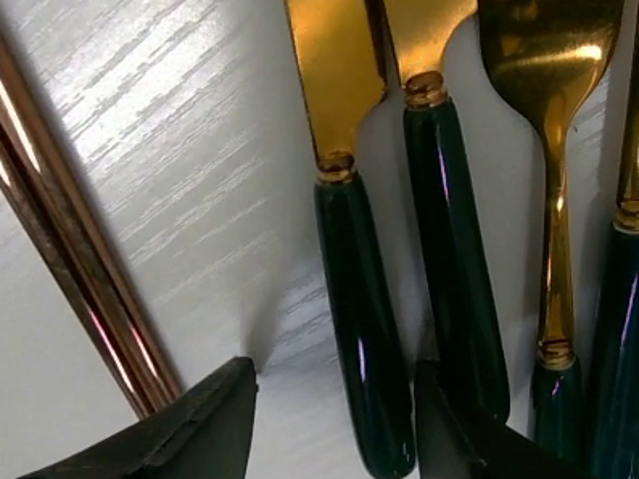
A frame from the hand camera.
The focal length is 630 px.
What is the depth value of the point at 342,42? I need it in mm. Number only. 109
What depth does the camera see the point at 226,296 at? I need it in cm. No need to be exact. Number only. 14
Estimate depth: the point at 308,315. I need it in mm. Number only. 143
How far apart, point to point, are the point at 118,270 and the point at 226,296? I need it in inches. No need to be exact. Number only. 1
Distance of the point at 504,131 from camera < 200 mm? Yep
